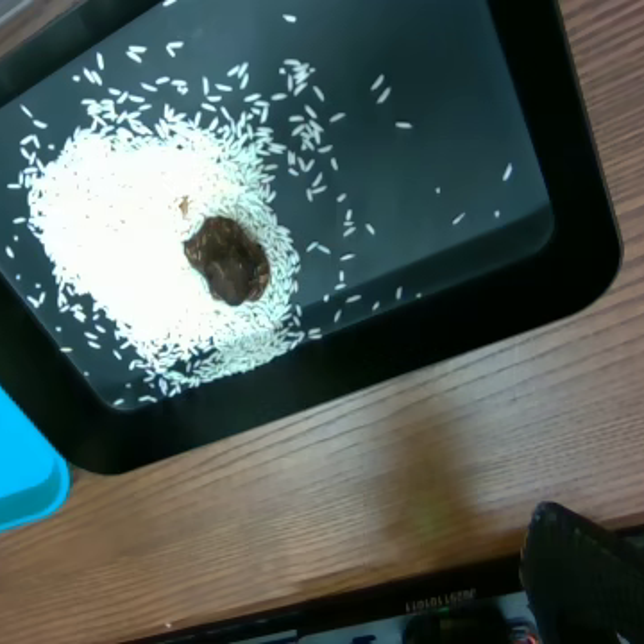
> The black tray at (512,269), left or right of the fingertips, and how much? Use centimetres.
right by 12.0
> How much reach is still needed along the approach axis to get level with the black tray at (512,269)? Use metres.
0.176
